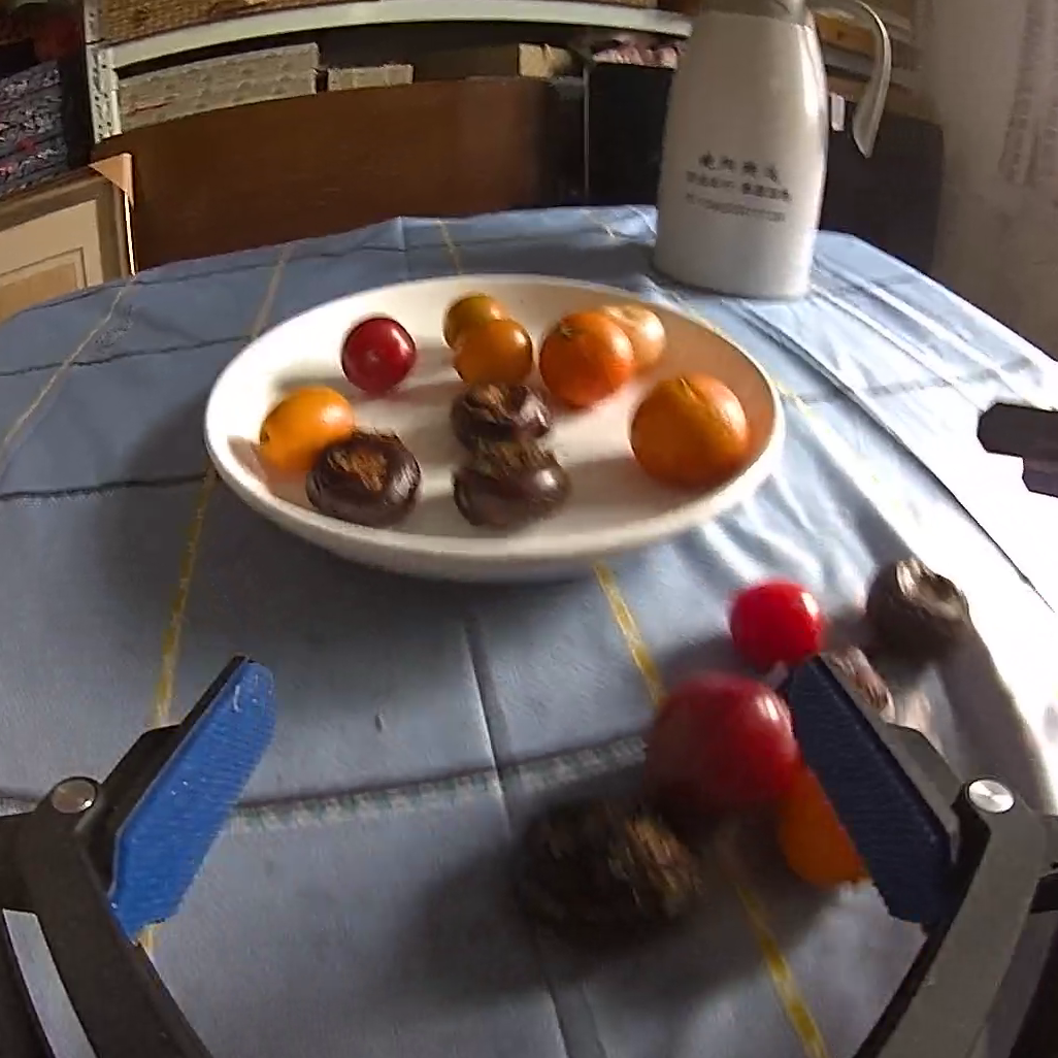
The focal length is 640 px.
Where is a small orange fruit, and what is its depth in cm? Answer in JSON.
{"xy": [692, 438], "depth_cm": 23.2}
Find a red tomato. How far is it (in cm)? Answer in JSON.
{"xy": [376, 355], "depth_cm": 29.3}
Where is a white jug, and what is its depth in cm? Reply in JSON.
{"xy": [744, 155], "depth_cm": 40.9}
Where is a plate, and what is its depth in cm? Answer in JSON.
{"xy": [618, 508], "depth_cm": 24.2}
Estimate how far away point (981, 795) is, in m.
0.062
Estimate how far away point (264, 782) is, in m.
0.156
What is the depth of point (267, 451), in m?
0.234
